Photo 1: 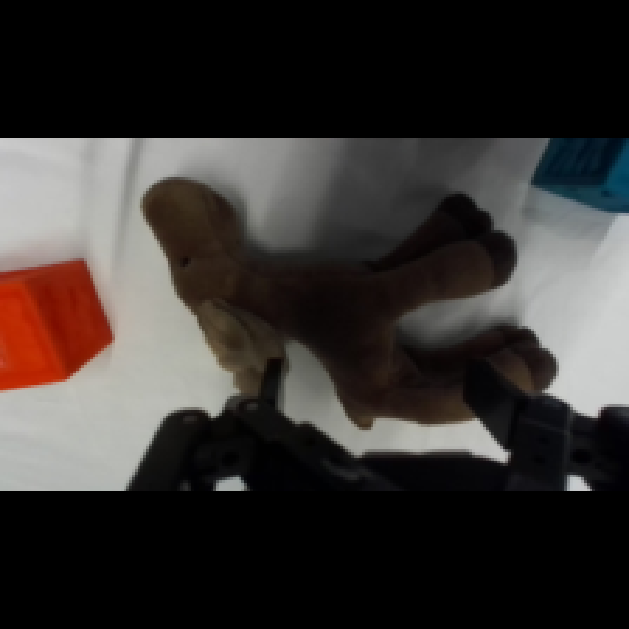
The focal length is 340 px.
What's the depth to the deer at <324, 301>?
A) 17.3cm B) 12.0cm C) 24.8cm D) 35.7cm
A
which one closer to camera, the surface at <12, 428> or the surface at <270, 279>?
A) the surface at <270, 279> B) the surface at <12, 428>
A
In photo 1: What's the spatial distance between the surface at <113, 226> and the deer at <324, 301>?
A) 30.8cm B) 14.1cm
B
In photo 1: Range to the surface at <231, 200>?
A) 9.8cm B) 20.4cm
B
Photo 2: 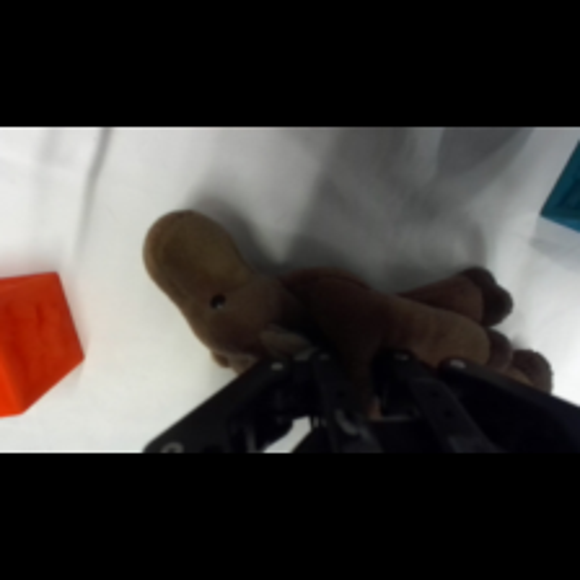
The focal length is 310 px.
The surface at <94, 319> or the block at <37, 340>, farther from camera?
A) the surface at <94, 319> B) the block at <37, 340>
A
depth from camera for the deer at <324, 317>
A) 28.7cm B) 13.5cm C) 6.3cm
B
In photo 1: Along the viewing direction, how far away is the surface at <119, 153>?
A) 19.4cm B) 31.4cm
A
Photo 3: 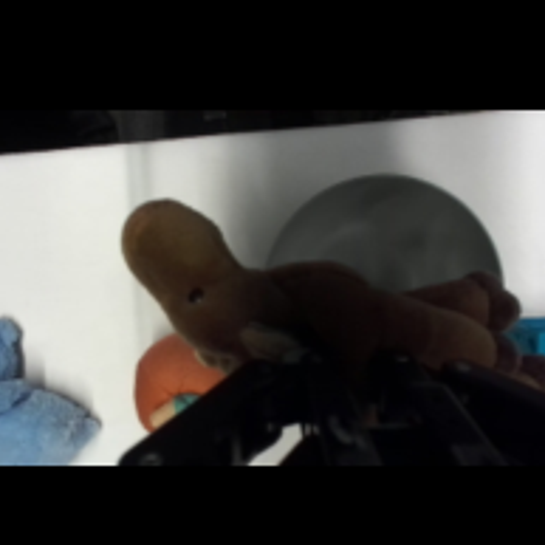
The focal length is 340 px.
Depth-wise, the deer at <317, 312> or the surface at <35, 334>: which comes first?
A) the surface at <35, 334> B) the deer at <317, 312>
B
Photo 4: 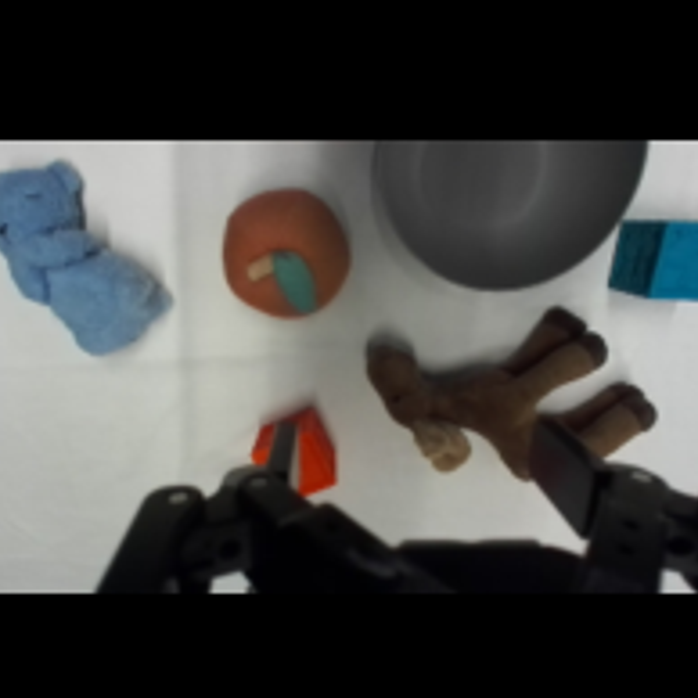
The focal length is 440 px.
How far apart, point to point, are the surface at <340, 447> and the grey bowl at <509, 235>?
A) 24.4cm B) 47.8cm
A
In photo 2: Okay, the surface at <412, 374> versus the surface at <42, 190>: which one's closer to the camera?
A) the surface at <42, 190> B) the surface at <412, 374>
B
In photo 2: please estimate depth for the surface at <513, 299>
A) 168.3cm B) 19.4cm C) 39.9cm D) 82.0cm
B
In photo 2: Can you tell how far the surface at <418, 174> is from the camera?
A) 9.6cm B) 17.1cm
B
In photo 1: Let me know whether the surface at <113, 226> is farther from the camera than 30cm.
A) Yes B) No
B
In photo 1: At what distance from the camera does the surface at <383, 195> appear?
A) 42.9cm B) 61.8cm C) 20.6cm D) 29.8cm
C
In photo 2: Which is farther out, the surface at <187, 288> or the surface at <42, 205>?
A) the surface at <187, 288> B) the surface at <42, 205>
B
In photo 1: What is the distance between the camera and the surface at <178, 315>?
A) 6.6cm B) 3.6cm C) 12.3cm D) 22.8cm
D
